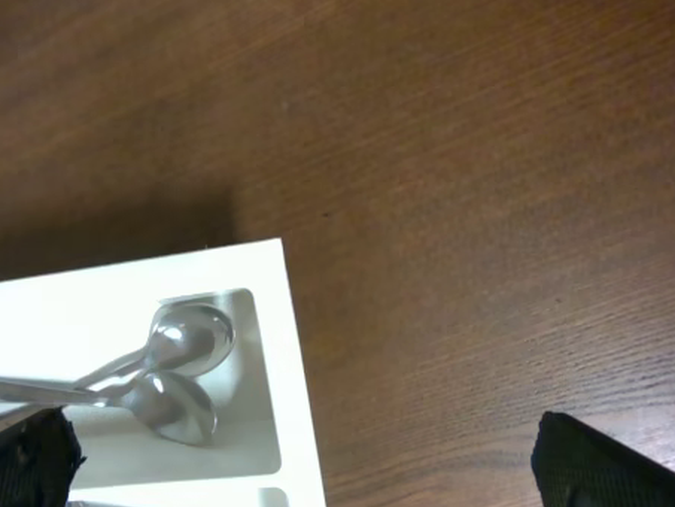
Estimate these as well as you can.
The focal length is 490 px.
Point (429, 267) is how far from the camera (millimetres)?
276
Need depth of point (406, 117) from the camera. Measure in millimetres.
274
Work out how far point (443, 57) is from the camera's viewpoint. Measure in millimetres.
271
